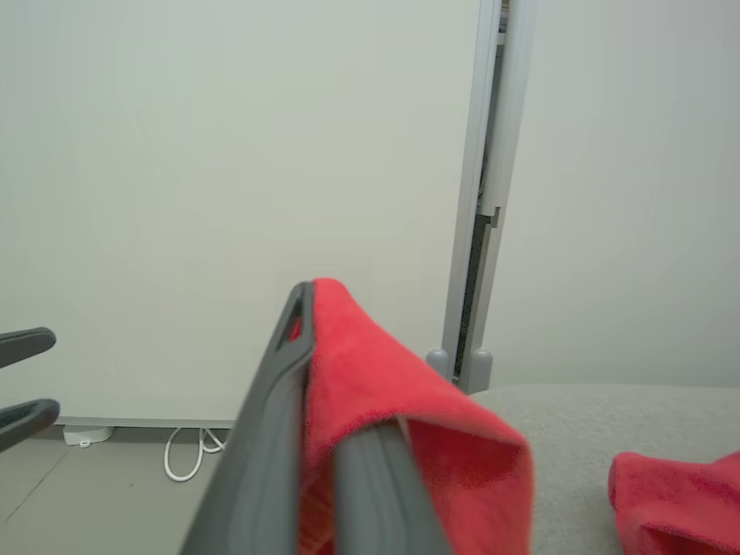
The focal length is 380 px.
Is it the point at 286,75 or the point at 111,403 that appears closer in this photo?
the point at 286,75

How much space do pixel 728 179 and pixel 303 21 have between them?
2.312ft

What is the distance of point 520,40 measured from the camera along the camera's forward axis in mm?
542

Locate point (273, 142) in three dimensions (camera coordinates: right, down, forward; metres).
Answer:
(-0.145, -0.203, 0.550)

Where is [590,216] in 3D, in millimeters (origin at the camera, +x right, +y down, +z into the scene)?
(351, -99, 644)

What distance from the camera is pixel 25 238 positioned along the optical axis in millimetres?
552

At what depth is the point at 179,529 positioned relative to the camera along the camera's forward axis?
568mm

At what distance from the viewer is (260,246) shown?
0.601 m

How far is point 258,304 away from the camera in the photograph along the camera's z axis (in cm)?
63.5

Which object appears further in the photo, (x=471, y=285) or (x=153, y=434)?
(x=153, y=434)

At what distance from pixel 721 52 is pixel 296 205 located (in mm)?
662

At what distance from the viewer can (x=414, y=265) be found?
642 millimetres

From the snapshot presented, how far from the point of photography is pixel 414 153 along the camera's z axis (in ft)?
1.901

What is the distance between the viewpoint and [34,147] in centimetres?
50.8

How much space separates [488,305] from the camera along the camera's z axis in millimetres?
684

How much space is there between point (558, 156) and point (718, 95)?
0.249 m

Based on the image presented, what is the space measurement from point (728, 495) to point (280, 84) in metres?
0.592

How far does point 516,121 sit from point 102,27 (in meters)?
0.612

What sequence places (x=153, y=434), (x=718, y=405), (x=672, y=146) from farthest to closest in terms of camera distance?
(x=153, y=434), (x=672, y=146), (x=718, y=405)

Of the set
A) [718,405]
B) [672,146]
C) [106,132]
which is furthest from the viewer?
[672,146]

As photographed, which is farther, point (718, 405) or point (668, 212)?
point (668, 212)

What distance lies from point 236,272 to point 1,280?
1.382ft

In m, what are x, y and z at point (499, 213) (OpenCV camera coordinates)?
(0.204, -0.102, 0.628)
